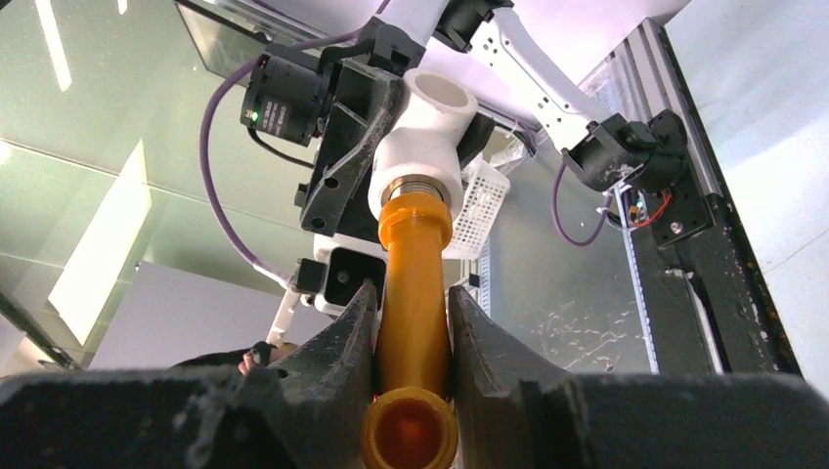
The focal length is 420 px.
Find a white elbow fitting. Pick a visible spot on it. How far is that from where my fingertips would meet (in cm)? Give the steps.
Where the fingertips would meet: at (415, 285), depth: about 14.9 cm
White elbow fitting: at (415, 155), depth: about 16.4 cm
Forward = object depth - fingertip depth = 16.4 - 14.9 = 1.5 cm
Right of the fingertips: about 0.0 cm
Down from the fingertips: about -4.9 cm
Total distance = sqrt(forward^2 + right^2 + down^2) = sqrt(1.5^2 + 0.0^2 + (-4.9)^2) = 5.1 cm
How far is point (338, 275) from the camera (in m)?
0.28
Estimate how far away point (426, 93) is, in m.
0.19
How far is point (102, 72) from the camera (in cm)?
110.8
